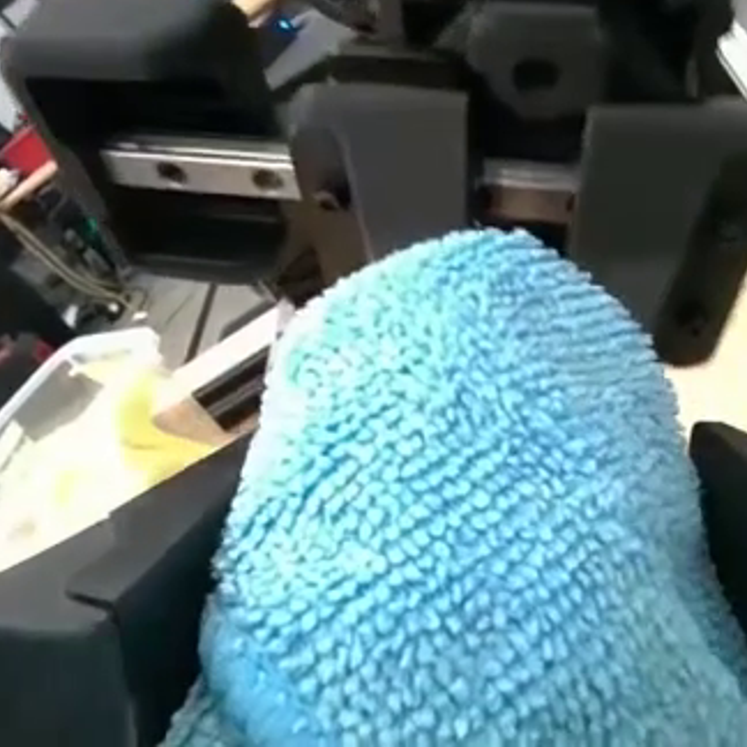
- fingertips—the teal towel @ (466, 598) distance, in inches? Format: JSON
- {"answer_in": 1.7}
